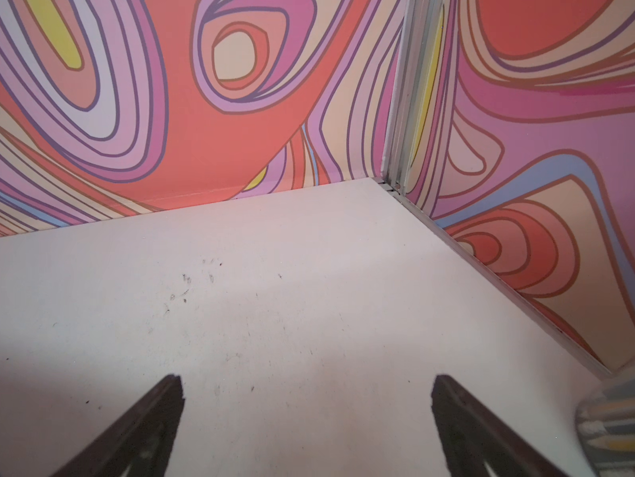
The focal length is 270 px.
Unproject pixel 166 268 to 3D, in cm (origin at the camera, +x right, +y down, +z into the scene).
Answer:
(-16.7, 3.1, 28.8)

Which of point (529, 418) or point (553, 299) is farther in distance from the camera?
point (553, 299)

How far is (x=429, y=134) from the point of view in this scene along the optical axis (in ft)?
1.359

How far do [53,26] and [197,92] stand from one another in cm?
15.3

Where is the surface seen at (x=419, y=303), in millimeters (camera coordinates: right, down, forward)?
(96, 57, 256)

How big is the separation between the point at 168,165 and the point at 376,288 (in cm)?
33.9

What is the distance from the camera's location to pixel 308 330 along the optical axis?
0.754ft

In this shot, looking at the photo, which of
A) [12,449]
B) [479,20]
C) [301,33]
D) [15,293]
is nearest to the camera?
[12,449]

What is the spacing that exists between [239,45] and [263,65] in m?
0.037

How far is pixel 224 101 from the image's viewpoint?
371mm

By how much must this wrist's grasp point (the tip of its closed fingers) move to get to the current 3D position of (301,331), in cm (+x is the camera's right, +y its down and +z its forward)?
(-1.1, 2.4, 13.4)

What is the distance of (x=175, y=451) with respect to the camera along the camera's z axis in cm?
16.0

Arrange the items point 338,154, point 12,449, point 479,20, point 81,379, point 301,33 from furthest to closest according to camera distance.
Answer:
point 338,154, point 301,33, point 479,20, point 81,379, point 12,449

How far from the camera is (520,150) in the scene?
0.288 metres

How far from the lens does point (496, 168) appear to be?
1.041 feet

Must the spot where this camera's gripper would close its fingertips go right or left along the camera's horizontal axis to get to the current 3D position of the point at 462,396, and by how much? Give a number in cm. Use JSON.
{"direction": "right", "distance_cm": 4.8}

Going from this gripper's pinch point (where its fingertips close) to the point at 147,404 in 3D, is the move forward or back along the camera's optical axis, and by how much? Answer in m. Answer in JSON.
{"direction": "back", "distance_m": 0.021}

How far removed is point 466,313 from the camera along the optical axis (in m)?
0.248

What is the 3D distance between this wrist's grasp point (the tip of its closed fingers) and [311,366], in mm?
118

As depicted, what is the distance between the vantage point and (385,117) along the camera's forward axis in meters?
0.454

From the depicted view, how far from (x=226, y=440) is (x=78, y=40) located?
1.369 ft

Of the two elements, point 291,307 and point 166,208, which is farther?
point 166,208

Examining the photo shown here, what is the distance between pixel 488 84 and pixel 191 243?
38.7cm

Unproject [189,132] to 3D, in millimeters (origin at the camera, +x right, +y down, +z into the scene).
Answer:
(-185, -142, 377)

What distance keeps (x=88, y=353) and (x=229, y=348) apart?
11.4 centimetres

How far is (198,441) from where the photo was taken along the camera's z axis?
6.49 inches
